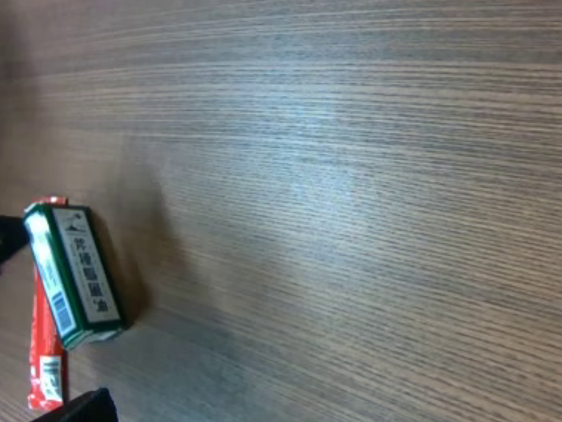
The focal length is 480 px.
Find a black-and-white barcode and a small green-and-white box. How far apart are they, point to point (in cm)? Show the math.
Black-and-white barcode: at (49, 375), depth: about 34.1 cm
Small green-and-white box: at (65, 250), depth: about 30.4 cm
Gap across the image: about 9.6 cm
Depth gap = 34.1 - 30.4 = 3.7 cm
Straight-line distance = sqrt(gap across the image^2 + depth gap^2) = sqrt(9.6^2 + 3.7^2) = 10.3 cm
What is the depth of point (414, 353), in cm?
21.8
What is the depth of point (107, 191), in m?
0.33
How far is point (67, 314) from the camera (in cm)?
29.0
